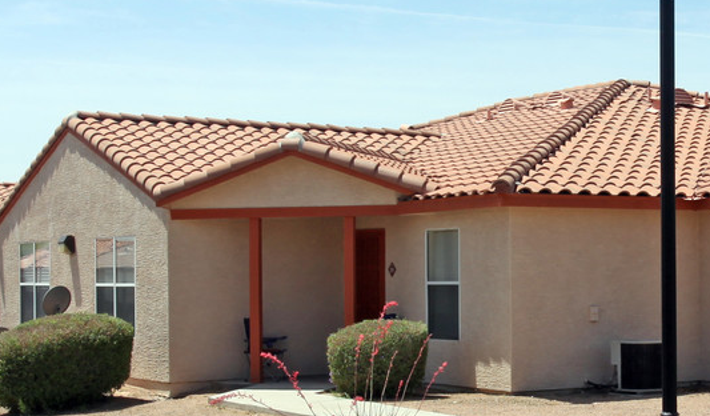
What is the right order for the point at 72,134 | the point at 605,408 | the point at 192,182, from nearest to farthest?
the point at 605,408, the point at 192,182, the point at 72,134

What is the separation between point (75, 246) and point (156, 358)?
4083mm

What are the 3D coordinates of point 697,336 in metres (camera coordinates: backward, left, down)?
(-19.68, -4.98, 1.88)

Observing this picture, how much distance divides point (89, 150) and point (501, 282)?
28.2 ft

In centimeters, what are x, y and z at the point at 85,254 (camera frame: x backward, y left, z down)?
(-2382, 447, 77)

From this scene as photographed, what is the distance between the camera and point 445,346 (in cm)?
1951

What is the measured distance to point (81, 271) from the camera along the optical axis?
2398 cm

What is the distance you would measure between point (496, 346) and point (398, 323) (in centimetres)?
137

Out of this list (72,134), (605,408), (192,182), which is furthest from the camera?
(72,134)

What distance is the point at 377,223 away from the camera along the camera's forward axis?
837 inches

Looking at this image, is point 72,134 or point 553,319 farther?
point 72,134

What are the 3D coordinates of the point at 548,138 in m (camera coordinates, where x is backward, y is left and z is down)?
(-21.63, -3.05, -1.11)

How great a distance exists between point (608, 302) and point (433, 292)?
2572 millimetres

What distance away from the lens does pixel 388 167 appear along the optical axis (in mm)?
20335

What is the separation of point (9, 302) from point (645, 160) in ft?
43.0

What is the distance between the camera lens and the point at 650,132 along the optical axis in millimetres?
22719

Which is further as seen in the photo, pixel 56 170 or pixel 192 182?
pixel 56 170

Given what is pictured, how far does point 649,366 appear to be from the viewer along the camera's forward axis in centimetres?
1848

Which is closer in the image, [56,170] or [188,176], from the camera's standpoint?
[188,176]

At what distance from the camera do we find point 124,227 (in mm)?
22191

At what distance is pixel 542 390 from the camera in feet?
60.6

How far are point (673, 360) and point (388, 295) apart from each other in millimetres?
11119

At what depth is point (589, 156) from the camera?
20.7 m
